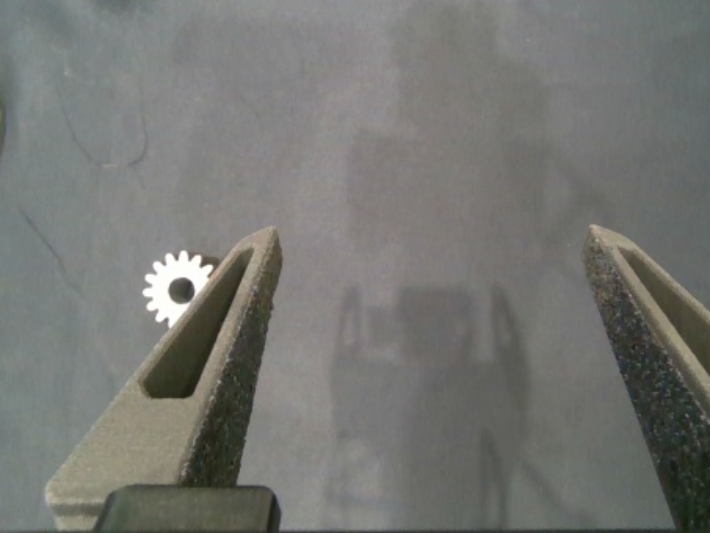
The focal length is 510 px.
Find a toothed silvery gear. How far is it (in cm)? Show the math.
Pixel: (181, 275)
Edges: (151, 310), (195, 254)
Span in the image = sqrt((195 - 151)^2 + (310 - 254)^2) = 71 px
Actual span: about 3.8 cm
Depth = focal length * actual span / span in the image = 510 * 3.8 / 71 = 27.3 cm
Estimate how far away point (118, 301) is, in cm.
29.8
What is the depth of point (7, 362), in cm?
30.0
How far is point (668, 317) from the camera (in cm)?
9.8
